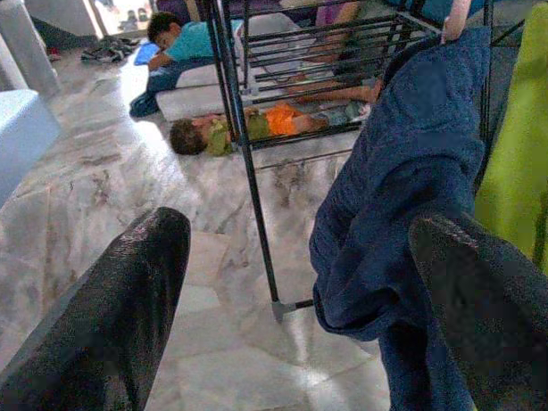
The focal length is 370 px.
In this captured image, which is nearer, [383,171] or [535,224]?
[383,171]

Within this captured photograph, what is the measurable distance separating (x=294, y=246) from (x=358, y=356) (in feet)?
1.10

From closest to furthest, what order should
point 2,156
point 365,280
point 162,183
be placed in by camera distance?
point 365,280, point 2,156, point 162,183

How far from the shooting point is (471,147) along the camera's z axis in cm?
18.2

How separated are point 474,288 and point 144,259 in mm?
65

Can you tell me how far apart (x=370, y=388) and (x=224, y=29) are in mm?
748

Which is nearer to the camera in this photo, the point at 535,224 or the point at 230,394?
the point at 535,224

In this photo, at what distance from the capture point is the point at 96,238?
111.9 cm

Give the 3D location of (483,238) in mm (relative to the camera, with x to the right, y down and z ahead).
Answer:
(44, 7, 75)

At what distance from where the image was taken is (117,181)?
1308 mm

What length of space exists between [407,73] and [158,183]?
118.1 cm

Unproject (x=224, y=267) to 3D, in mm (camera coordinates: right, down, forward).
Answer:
(-134, 168, 992)

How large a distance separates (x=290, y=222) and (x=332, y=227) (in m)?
0.78

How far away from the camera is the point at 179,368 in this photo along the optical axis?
2.649ft

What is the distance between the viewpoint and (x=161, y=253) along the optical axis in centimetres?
7.8

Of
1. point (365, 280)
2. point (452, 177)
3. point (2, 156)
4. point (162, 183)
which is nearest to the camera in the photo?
point (452, 177)

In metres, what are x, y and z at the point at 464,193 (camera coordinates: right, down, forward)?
(0.094, -0.006, 0.176)

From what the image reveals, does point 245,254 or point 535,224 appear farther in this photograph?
point 245,254

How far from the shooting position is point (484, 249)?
72 mm

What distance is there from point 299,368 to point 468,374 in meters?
0.77

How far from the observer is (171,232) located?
8.6cm

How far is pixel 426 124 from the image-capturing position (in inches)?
7.34

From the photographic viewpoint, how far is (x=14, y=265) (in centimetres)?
108.0
